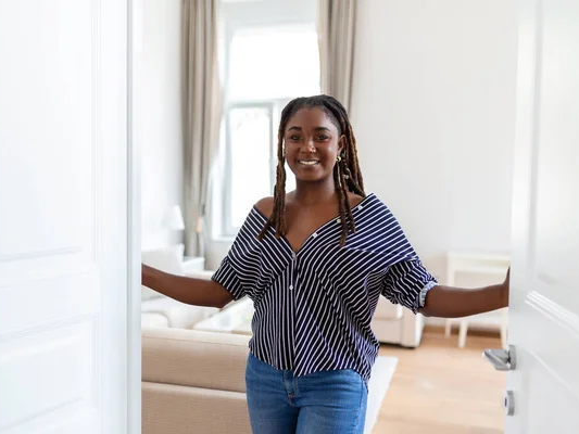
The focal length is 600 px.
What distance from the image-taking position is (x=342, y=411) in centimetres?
127

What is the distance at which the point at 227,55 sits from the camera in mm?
5933

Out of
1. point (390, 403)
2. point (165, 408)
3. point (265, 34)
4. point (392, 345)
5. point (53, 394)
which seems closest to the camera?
point (53, 394)

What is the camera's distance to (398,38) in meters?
5.35

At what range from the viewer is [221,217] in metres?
6.12

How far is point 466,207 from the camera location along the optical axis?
17.1 ft

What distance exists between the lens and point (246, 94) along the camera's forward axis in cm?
598

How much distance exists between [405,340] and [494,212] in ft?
4.75

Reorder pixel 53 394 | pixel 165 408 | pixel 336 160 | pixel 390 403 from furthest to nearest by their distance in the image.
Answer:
pixel 390 403
pixel 165 408
pixel 336 160
pixel 53 394

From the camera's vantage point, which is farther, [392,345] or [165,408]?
[392,345]

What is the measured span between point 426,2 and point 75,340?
490cm

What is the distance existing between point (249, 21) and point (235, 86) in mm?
643

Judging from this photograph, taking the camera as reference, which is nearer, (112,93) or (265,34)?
(112,93)

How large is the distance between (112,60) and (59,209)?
341mm

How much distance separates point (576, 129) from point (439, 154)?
4480mm

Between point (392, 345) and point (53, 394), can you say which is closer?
point (53, 394)

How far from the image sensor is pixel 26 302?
99 centimetres

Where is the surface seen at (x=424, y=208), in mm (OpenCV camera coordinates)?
(1197, -72, 5326)

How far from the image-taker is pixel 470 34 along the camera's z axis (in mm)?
5158

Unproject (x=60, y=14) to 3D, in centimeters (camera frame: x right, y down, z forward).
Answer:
(-41, -36, 106)

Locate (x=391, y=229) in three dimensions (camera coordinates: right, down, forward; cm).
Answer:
(24, 3, 138)

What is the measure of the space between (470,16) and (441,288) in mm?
4392

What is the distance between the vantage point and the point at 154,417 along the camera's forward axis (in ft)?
6.84
